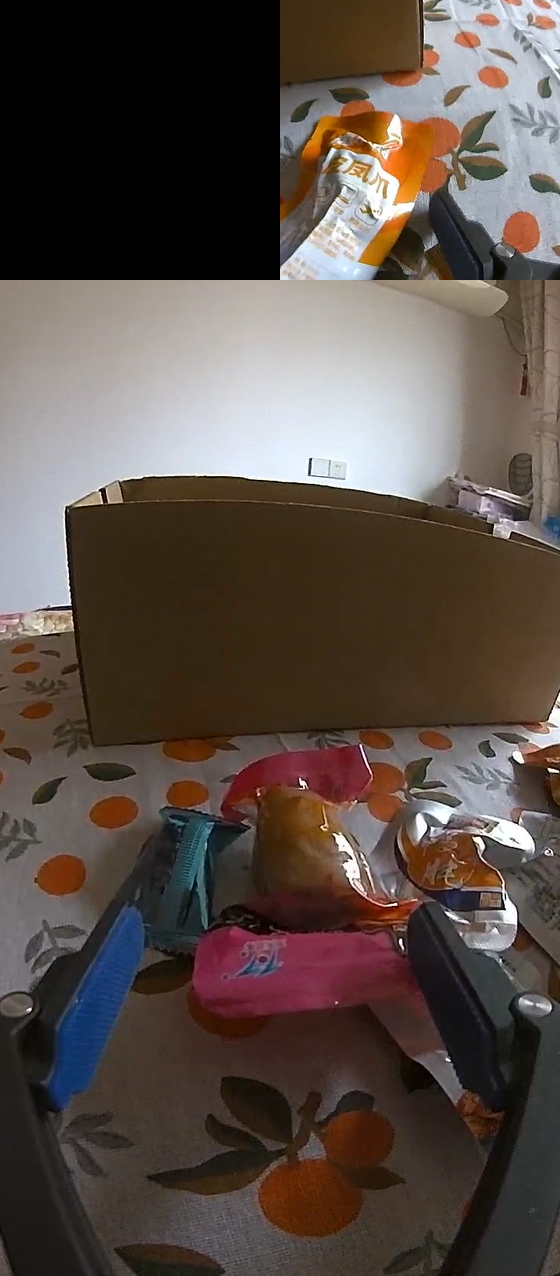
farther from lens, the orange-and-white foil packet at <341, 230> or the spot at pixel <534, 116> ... The spot at pixel <534, 116>
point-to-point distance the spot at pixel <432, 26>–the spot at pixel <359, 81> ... 3.2 in
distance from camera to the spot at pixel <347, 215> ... 3.9 in
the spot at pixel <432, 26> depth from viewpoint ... 8.0 in
